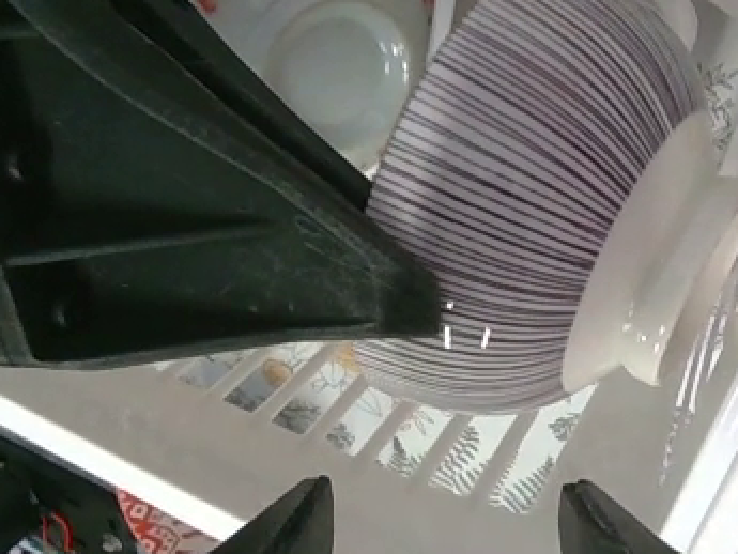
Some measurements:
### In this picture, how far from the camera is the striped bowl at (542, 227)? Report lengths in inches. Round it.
Roughly 6 in from the viewpoint.

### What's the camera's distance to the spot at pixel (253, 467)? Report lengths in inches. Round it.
It's roughly 11 in from the lens.

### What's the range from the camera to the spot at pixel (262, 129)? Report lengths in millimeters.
Estimated at 163 mm.

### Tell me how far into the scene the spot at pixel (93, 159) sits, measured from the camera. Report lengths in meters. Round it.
Approximately 0.16 m.

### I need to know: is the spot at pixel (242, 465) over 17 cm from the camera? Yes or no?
yes

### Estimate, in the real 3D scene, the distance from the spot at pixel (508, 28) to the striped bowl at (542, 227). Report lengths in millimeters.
They're about 38 mm apart.

